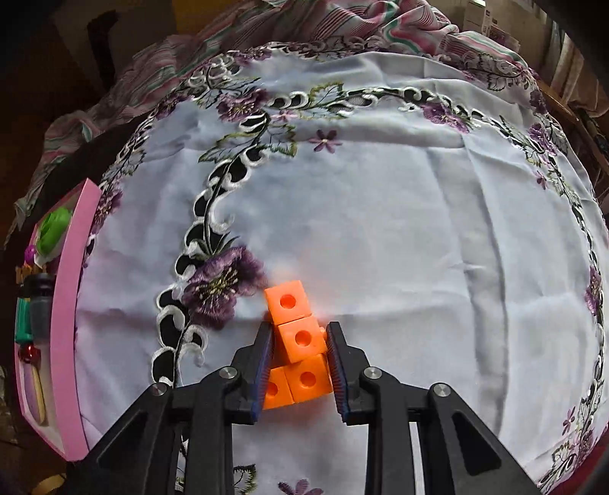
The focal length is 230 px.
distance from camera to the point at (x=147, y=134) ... 9.1 in
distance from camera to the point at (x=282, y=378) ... 4.0 in
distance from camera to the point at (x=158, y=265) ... 6.2 in
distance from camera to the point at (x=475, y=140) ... 6.7 in
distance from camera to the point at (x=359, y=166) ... 6.7 in
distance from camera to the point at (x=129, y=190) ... 7.7 in
